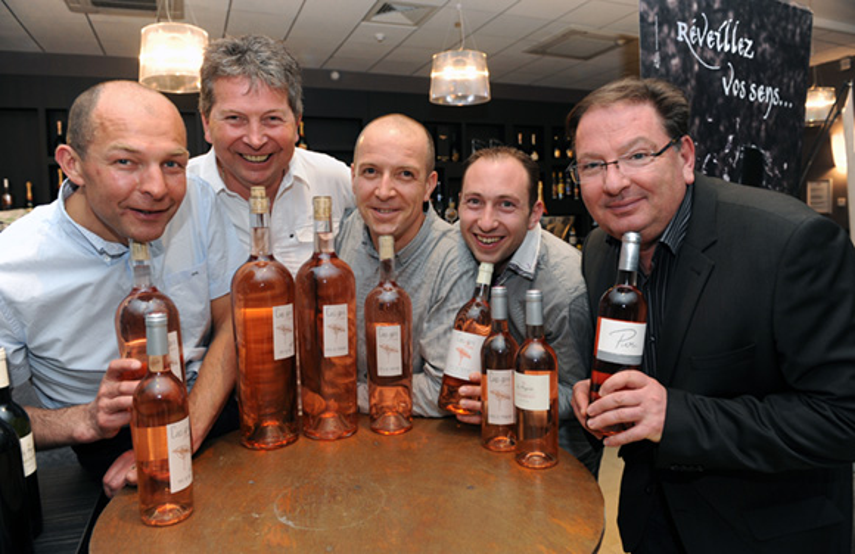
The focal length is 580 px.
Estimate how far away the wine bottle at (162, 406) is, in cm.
96.9
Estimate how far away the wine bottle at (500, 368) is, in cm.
120.7
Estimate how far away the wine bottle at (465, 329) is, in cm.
130.4
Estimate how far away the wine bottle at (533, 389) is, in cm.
115.0
